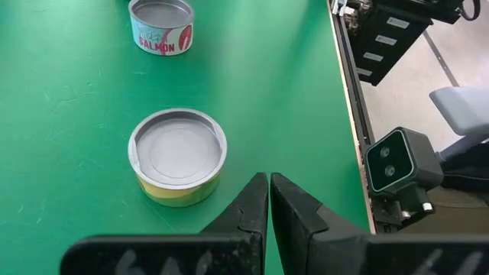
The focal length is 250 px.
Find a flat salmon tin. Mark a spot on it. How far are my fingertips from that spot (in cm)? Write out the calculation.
Where the fingertips would meet: pixel (269, 183), depth ≈ 11.0 cm
Flat salmon tin: pixel (161, 24), depth ≈ 25.2 cm
Ahead = object depth - fingertip depth = 25.2 - 11.0 = 14.2 cm
Right of the fingertips ≈ -9.7 cm
Down from the fingertips ≈ -13.7 cm
Distance = √(ahead² + right² + down²) = √(14.2² + (-9.7)² + (-13.7)²) = 22.0 cm
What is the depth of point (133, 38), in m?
0.27
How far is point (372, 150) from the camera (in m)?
0.22
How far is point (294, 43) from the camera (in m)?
0.34
